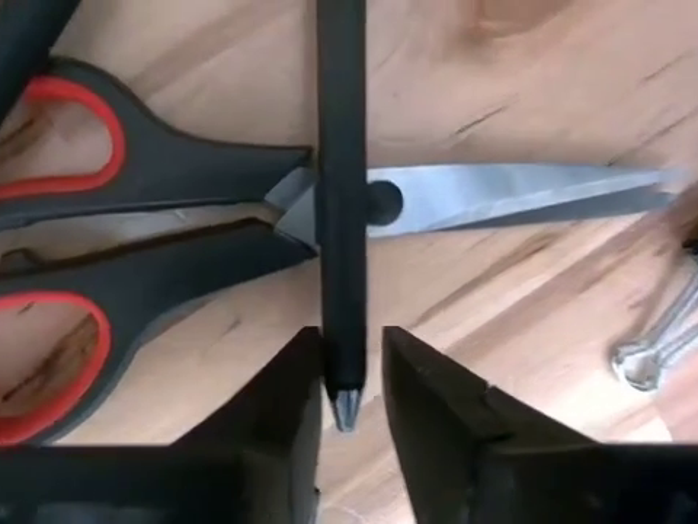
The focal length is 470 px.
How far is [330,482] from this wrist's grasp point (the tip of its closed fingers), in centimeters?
4.2

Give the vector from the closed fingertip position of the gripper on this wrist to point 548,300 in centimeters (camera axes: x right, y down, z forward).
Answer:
(5.0, -0.8, 1.9)

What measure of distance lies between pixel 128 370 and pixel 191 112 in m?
0.059

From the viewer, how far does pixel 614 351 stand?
0.137m

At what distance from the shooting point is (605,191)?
0.409ft

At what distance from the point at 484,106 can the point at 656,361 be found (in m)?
0.091

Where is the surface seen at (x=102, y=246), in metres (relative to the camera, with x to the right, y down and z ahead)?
(-0.053, -0.003, 0.097)

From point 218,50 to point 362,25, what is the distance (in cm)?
3.0

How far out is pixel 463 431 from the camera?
64 mm

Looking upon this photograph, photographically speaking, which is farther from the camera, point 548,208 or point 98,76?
point 548,208

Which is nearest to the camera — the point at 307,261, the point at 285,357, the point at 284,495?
the point at 284,495

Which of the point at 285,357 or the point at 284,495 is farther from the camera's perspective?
the point at 285,357

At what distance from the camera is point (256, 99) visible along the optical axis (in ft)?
0.326

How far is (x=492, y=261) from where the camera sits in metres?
0.122

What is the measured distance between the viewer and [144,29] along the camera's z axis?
0.298 feet

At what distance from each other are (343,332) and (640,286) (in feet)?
0.290

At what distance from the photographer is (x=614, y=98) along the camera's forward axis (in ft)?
0.398

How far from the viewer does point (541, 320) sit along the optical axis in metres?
0.129

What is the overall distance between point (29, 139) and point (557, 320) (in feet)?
0.435

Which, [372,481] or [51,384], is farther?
[372,481]

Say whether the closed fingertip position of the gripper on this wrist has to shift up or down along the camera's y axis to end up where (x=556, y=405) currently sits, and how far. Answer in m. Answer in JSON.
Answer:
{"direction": "down", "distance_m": 0.022}

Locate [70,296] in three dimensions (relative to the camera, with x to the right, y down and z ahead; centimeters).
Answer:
(-5.6, 0.7, 9.0)

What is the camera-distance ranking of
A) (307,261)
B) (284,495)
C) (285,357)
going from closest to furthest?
(284,495) < (285,357) < (307,261)

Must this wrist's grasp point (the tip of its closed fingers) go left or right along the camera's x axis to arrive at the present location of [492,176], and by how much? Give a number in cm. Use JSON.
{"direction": "right", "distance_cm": 3.2}

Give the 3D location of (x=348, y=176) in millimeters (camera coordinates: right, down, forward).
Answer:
(0, -18, 99)

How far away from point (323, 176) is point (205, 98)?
0.097 feet

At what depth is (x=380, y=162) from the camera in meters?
0.109
